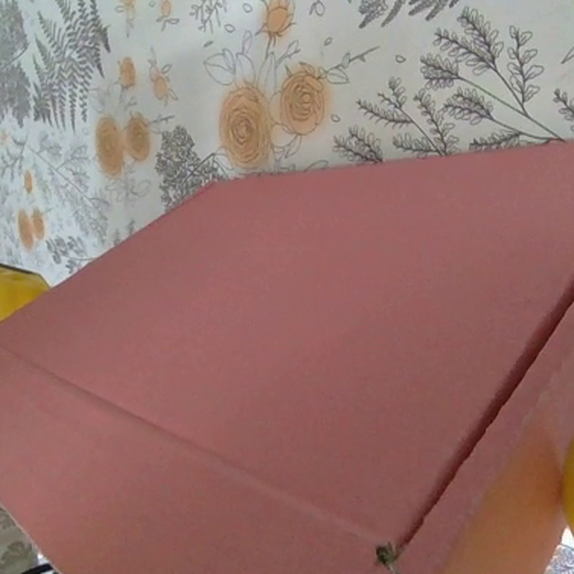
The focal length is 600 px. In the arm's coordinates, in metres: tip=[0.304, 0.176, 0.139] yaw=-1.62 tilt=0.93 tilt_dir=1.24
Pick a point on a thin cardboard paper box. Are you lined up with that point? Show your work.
Thin cardboard paper box: at (326, 366)
Going straight down, the gripper lands at: (266, 466)
Offset right in the picture ≈ -0.007 m (measured in the arm's xy plane; from this camera angle, the point appears right of the landing spot)
Offset up in the picture ≈ 0.008 m
Picture right, in the arm's axes = (cos(yaw), sin(yaw)) = (cos(-1.62), sin(-1.62)) = (-0.049, -0.999)
Picture up, in the arm's axes = (-sin(yaw), cos(yaw)) = (0.999, -0.049)
Move = offset right × picture right + offset up × picture up = -0.007 × (-0.049, -0.999) + 0.008 × (0.999, -0.049) = (0.008, 0.007) m
Target = tip + move = (0.304, 0.176) + (0.008, 0.007) = (0.312, 0.183) m
Length of the move = √(0.008² + 0.007²) = 0.011 m
Lined up (within 0.02 m)? 0.011 < 0.02, so yes
